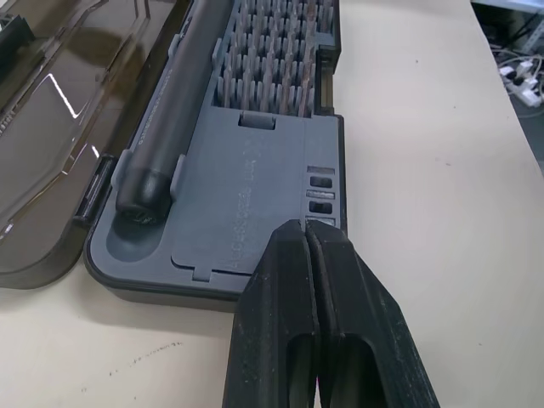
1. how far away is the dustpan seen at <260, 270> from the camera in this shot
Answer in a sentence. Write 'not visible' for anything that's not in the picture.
not visible
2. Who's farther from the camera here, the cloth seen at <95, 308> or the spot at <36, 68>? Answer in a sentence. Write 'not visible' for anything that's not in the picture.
not visible
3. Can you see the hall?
no
